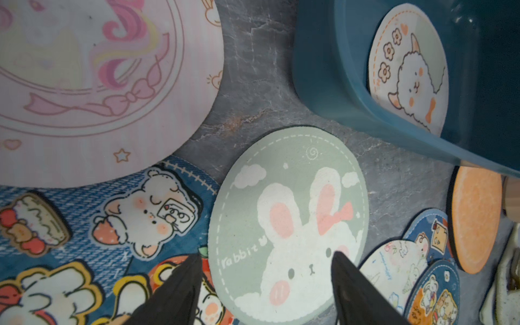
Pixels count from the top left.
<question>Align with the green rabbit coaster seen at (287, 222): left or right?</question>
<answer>Right</answer>
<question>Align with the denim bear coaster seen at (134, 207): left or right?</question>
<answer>Left</answer>
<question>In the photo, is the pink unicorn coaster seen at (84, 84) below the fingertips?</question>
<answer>No</answer>
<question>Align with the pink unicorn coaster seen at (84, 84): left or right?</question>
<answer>Left</answer>
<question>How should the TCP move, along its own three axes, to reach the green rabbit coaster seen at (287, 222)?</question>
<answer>Right: 2.4 centimetres, down: 3.6 centimetres, forward: 6.4 centimetres</answer>
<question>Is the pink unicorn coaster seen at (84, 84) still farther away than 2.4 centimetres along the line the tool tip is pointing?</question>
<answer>Yes</answer>
